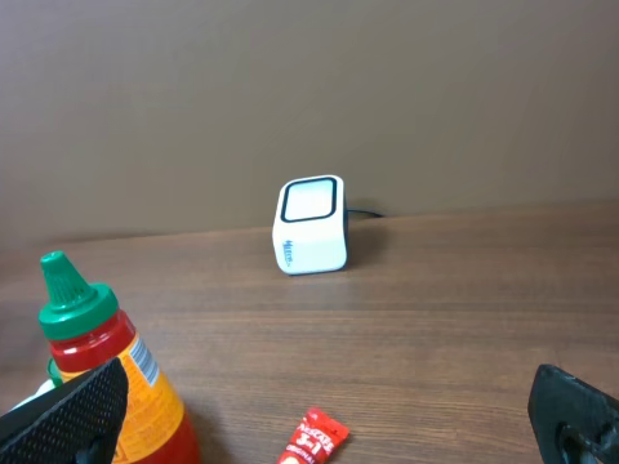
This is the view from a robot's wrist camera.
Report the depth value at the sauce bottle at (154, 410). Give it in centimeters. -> 26.2 centimetres
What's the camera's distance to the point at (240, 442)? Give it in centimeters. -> 31.6 centimetres
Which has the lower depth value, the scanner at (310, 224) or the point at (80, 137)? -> The scanner at (310, 224)
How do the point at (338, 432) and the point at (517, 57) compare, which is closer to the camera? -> The point at (338, 432)
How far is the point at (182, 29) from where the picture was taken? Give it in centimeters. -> 58.8 centimetres
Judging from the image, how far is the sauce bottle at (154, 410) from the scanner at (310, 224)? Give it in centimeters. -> 29.1 centimetres
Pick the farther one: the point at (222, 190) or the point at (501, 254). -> The point at (222, 190)
